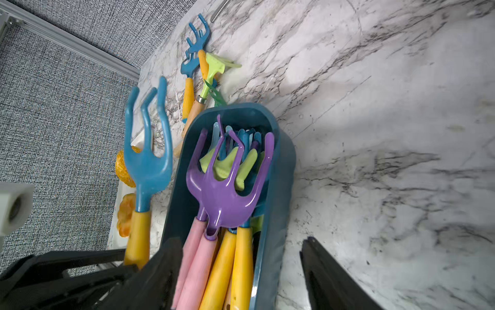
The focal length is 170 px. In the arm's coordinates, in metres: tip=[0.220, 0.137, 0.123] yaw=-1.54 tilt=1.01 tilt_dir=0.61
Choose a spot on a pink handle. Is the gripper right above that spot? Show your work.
Pink handle: pixel (193, 289)
Where the gripper would land: (316, 232)
Offset right in the image ≈ -0.110 m
Offset up in the image ≈ -0.055 m
Image right, in the arm's axes = (cos(yaw), sin(yaw)) = (cos(-1.54), sin(-1.54)) = (0.031, -1.000)
Image up, in the arm's axes = (-sin(yaw), cos(yaw)) = (1.000, 0.031)
Move = offset right × image right + offset up × image up = -0.110 × (0.031, -1.000) + (-0.055) × (1.000, 0.031) = (-0.058, 0.108) m
New position = tip + move = (0.220, 0.137) + (-0.058, 0.108) = (0.162, 0.245) m
Length of the move = √((-0.058)² + 0.108²) = 0.123 m
Lined up (within 0.02 m)? 0.123 ≥ 0.02, so no
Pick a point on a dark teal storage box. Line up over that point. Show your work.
Dark teal storage box: pixel (243, 115)
Where the gripper would land: (316, 232)
Offset right in the image ≈ -0.050 m
Offset up in the image ≈ 0.121 m
Image right, in the arm's axes = (cos(yaw), sin(yaw)) = (cos(-1.54), sin(-1.54)) = (0.031, -1.000)
Image up, in the arm's axes = (-sin(yaw), cos(yaw)) = (1.000, 0.031)
Move = offset right × image right + offset up × image up = -0.050 × (0.031, -1.000) + 0.121 × (1.000, 0.031) = (0.119, 0.054) m
New position = tip + move = (0.220, 0.137) + (0.119, 0.054) = (0.339, 0.191) m
Length of the move = √(0.119² + 0.054²) = 0.131 m
Lined up to begin with (within 0.02 m)? 0.131 ≥ 0.02, so no
